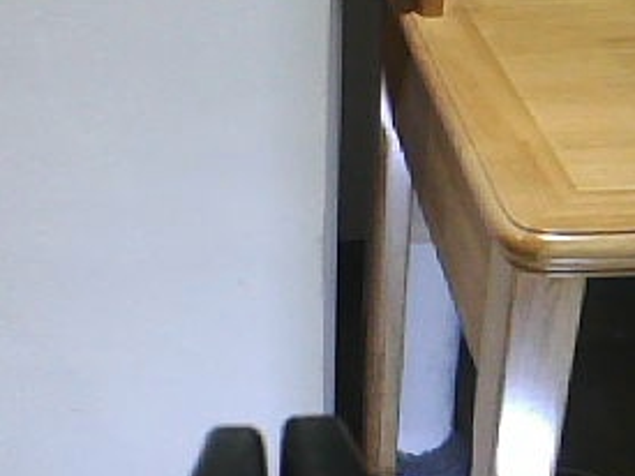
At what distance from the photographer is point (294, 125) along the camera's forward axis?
0.835 metres

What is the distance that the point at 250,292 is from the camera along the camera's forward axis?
2.974 ft

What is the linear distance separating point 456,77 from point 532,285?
0.180m

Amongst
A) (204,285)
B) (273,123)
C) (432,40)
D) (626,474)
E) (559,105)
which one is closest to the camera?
(559,105)

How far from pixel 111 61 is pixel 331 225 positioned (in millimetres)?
211

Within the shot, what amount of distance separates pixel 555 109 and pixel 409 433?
714 mm

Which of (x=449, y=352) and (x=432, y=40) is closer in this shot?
(x=432, y=40)

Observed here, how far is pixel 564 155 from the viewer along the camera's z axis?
621 millimetres

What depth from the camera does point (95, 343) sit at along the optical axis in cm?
91.6

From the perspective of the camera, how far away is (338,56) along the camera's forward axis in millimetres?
821

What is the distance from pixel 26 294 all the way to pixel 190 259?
131 millimetres

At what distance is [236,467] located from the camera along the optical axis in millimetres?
106

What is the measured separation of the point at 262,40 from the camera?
798 mm

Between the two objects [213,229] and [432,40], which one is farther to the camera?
[213,229]

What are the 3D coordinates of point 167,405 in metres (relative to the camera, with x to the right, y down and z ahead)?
(-0.125, 0.140, 0.955)

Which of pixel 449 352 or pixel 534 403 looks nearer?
pixel 534 403

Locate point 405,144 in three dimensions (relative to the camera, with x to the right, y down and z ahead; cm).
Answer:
(6.3, -6.6, 81.3)

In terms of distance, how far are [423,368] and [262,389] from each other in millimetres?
330

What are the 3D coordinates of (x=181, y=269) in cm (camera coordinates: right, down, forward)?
(-10.6, 2.5, 88.9)

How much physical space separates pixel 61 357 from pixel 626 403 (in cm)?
95.0

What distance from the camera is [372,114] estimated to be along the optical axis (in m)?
1.016

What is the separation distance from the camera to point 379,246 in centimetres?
103.9

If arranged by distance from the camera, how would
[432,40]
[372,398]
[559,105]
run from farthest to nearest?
[372,398] → [432,40] → [559,105]
